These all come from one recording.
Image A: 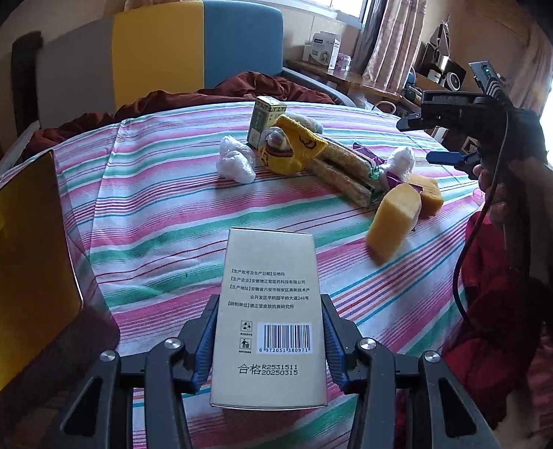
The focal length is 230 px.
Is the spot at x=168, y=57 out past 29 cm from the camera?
yes

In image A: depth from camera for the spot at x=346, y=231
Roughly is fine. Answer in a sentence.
From the look of it, the spot at x=346, y=231 is 23 cm from the camera.

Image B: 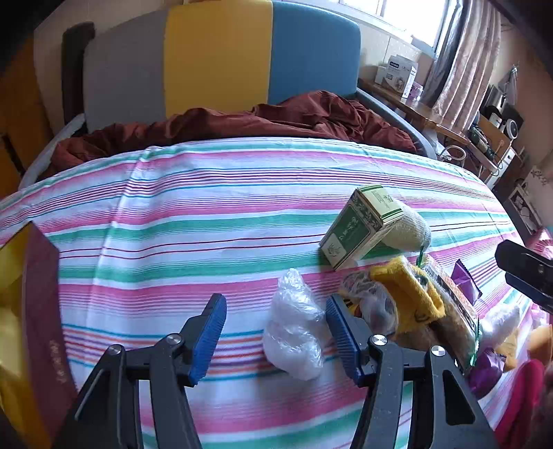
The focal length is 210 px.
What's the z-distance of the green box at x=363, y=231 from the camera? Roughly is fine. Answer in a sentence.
From the look of it, the green box at x=363, y=231 is 14 cm from the camera.

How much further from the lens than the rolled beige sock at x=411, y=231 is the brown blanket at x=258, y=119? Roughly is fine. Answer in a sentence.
From the viewpoint, the brown blanket at x=258, y=119 is farther than the rolled beige sock at x=411, y=231 by approximately 13 cm.

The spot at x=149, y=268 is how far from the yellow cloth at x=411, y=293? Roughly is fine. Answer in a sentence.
The 3D distance between the yellow cloth at x=411, y=293 and the spot at x=149, y=268 comes to 19 cm.

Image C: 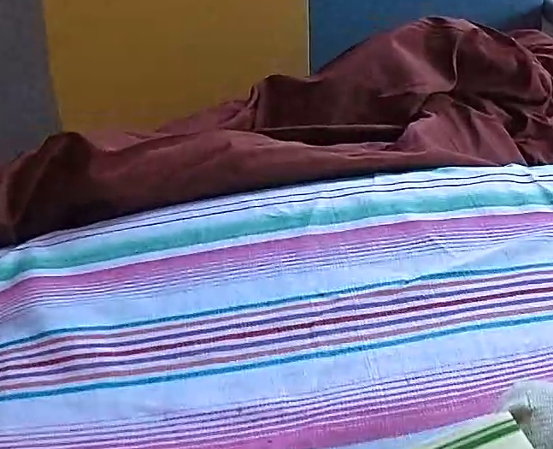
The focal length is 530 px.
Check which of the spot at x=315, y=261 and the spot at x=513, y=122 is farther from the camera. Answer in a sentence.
From the camera's viewpoint, the farther of the spot at x=315, y=261 and the spot at x=513, y=122 is the spot at x=513, y=122.

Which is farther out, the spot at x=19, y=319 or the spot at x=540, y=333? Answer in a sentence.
Between the spot at x=19, y=319 and the spot at x=540, y=333, the more distant from the lens is the spot at x=19, y=319.

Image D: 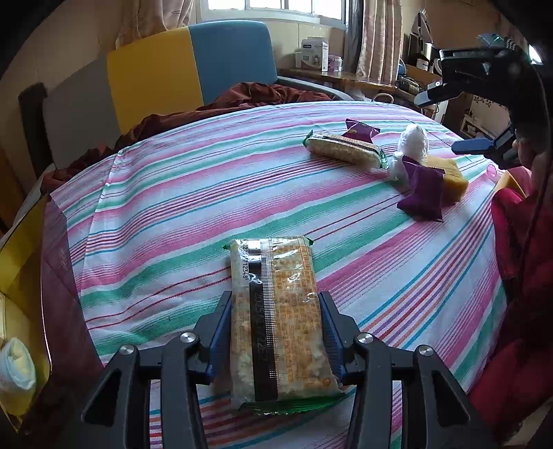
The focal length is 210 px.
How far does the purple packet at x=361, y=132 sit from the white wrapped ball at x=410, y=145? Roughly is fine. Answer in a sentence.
The direct distance between the white wrapped ball at x=410, y=145 and the purple packet at x=361, y=132 works out to 10 cm.

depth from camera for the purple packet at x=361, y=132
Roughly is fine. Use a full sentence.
The distance from the camera to the purple packet at x=361, y=132 comes out to 26 cm.

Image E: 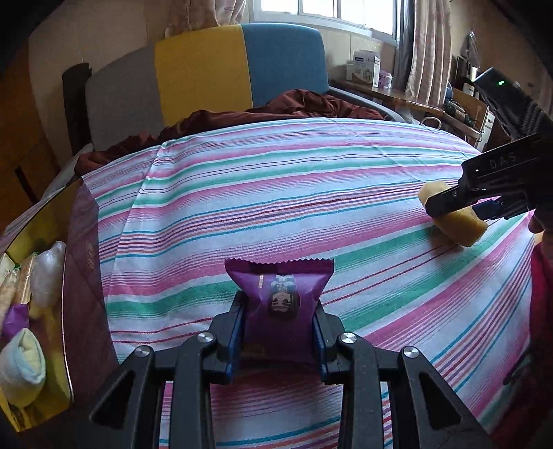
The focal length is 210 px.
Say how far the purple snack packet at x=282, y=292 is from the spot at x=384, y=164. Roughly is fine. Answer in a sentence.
The vector from the purple snack packet at x=282, y=292 to the spot at x=384, y=164 has a length of 27 cm.

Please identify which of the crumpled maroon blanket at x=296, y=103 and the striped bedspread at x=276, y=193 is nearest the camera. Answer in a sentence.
In the depth comparison of the crumpled maroon blanket at x=296, y=103 and the striped bedspread at x=276, y=193, the closer one is the striped bedspread.

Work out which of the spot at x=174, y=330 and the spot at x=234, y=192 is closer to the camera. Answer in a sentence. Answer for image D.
Comparing the spot at x=174, y=330 and the spot at x=234, y=192, the smaller distance from the camera belongs to the spot at x=174, y=330.

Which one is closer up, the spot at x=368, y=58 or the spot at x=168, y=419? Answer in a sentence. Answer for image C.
Of the spot at x=168, y=419 and the spot at x=368, y=58, the one nearer the lens is the spot at x=168, y=419.

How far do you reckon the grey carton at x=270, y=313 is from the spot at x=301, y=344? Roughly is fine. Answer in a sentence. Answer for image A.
The distance separating the grey carton at x=270, y=313 and the spot at x=301, y=344 is roughly 2 cm.

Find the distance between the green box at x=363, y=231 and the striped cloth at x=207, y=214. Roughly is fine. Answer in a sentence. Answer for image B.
The distance separating the green box at x=363, y=231 and the striped cloth at x=207, y=214 is roughly 14 cm.

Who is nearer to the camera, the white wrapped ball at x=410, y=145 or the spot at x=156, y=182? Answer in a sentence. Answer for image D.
Of the white wrapped ball at x=410, y=145 and the spot at x=156, y=182, the shallower in depth is the white wrapped ball at x=410, y=145.

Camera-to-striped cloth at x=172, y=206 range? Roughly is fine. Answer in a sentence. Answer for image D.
The estimated depth of the striped cloth at x=172, y=206 from the camera is 19 cm.

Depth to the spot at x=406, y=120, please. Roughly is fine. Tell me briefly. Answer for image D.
The spot at x=406, y=120 sits 42 cm from the camera.

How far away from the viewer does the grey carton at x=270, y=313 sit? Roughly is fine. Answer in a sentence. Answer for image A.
Seen from the camera, the grey carton at x=270, y=313 lies at a depth of 10 cm.

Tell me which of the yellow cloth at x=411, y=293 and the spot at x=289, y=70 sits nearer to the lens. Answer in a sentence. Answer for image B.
Looking at the yellow cloth at x=411, y=293 and the spot at x=289, y=70, the camera sits closer to the yellow cloth at x=411, y=293.

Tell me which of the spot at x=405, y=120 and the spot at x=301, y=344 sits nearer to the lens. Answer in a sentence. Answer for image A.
The nearer to the camera, of the spot at x=405, y=120 and the spot at x=301, y=344, is the spot at x=301, y=344.

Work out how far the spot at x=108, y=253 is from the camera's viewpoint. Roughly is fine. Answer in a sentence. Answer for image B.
Relative to the camera, the spot at x=108, y=253 sits at a depth of 15 cm.

